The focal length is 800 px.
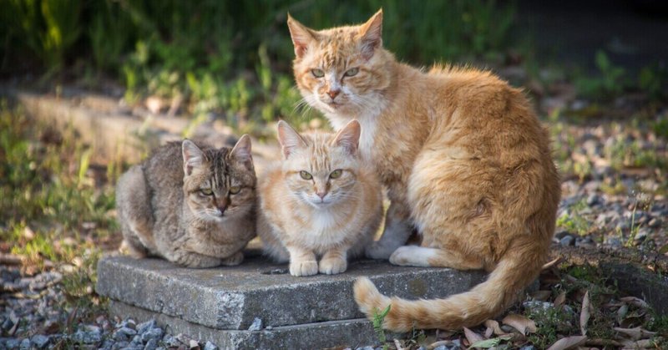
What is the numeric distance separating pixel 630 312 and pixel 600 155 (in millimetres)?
3095

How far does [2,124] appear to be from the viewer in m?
8.45

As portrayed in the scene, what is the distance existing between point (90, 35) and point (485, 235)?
6.27 meters

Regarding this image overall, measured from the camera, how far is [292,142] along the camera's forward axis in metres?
4.77

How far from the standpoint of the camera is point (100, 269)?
5.29m

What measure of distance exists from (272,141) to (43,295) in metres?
2.81

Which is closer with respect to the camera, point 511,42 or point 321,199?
point 321,199

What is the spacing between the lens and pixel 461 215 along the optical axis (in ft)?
15.4

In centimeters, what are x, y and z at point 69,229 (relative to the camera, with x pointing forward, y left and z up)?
(692, 230, -47)

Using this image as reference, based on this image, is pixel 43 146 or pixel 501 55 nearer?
pixel 43 146

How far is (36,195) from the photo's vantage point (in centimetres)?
733

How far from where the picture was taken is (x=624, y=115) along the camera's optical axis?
8695mm

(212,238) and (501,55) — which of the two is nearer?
(212,238)

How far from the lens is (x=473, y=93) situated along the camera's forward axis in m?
5.06

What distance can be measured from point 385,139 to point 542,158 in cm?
98

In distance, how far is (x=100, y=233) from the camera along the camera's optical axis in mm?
6781

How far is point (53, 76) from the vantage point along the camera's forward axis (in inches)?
368

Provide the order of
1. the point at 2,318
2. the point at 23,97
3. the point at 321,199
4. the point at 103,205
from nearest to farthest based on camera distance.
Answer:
the point at 321,199 < the point at 2,318 < the point at 103,205 < the point at 23,97

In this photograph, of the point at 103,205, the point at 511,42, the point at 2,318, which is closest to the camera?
the point at 2,318

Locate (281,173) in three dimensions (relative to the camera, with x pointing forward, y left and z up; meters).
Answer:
(4.84, 0.32, 0.01)

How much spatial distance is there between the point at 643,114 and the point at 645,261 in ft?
12.7

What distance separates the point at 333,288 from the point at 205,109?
14.4 feet

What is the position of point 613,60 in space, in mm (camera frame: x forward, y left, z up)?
(10109, -3551, 1454)
